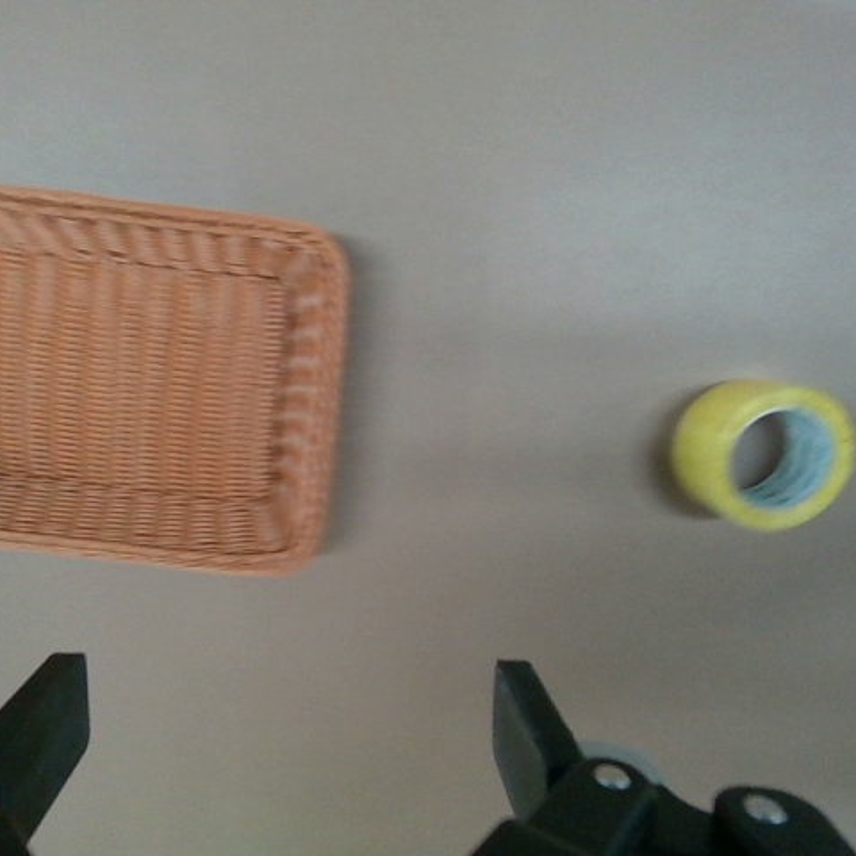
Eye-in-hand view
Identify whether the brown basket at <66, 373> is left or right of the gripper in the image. left
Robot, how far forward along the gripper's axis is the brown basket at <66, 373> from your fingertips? 36.2 cm
